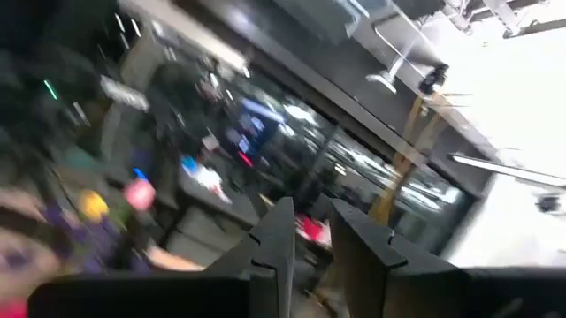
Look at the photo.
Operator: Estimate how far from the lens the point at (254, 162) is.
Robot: about 134.4 centimeters
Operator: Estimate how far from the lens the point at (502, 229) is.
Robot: about 454.2 centimeters
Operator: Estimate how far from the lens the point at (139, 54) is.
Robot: about 339.0 centimeters
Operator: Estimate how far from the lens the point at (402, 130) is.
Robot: about 431.1 centimeters
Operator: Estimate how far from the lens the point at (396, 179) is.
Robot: about 453.5 centimeters
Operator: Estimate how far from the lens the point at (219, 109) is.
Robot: about 378.1 centimeters
